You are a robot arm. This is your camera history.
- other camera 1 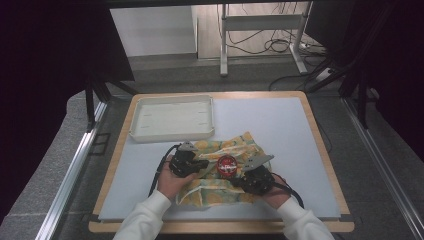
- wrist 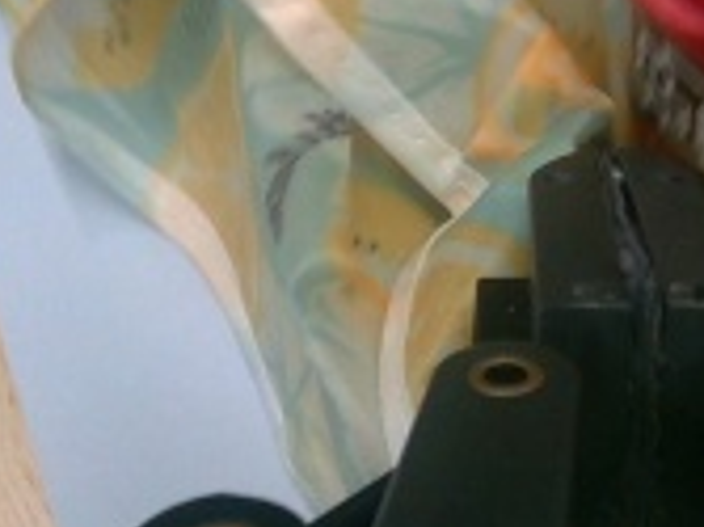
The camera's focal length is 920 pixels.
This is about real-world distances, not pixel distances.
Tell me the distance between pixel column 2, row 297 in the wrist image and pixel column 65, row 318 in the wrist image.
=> 1.3 cm
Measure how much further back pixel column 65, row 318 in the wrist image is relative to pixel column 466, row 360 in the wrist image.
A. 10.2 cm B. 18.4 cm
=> A
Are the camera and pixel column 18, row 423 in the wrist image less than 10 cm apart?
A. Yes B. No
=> B
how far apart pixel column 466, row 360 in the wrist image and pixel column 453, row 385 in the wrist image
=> 0.4 cm
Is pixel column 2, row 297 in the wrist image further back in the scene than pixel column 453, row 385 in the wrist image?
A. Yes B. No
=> A
